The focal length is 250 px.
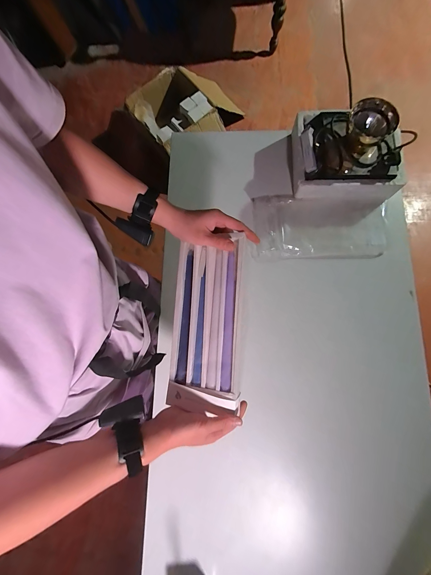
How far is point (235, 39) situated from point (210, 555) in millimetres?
2665

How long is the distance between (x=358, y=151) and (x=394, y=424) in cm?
76.9

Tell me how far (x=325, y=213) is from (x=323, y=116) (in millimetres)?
264

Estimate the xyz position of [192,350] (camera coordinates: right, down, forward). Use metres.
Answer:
(-0.043, 0.119, 0.471)

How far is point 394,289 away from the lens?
2.276 feet

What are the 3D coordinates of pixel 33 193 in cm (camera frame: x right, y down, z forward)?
(-16.9, -8.7, 23.5)

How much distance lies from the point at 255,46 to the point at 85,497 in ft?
8.090

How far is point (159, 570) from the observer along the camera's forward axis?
573mm

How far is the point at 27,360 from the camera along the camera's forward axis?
0.278 m

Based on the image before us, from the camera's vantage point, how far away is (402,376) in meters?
0.728

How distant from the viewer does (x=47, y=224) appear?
0.258 m

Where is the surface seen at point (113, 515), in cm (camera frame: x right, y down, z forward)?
(-63.4, 141.7, 154.0)

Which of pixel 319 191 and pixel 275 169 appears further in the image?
pixel 275 169

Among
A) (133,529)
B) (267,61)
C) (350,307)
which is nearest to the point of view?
(350,307)

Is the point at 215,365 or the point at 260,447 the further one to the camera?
the point at 260,447

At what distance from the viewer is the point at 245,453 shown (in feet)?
2.354

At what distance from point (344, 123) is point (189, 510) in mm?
1075

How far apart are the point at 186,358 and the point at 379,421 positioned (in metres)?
0.658

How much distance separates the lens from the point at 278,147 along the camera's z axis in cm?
78.9

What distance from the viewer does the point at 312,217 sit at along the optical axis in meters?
0.732

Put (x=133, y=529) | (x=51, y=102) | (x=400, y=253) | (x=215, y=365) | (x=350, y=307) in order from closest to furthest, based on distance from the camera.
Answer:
(x=51, y=102) → (x=215, y=365) → (x=400, y=253) → (x=350, y=307) → (x=133, y=529)

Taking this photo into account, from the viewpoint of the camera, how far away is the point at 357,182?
0.658m
